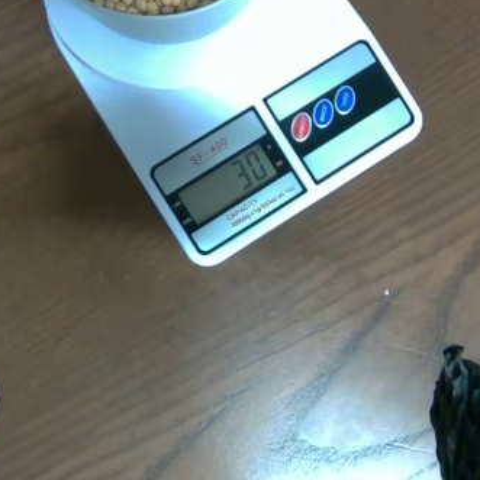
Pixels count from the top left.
tool-frame planar fingertip move to the scale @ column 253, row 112: 2.0 cm right, then 1.2 cm up
range to the bowl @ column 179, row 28 from gripper tips: 17.2 cm
the display @ column 247, row 173 lateral position vs fingertips: 1.7 cm right
jaw tips to the scale forward along the gripper's axis: 18.5 cm
the display @ column 247, row 173 camera range: 25.5 cm
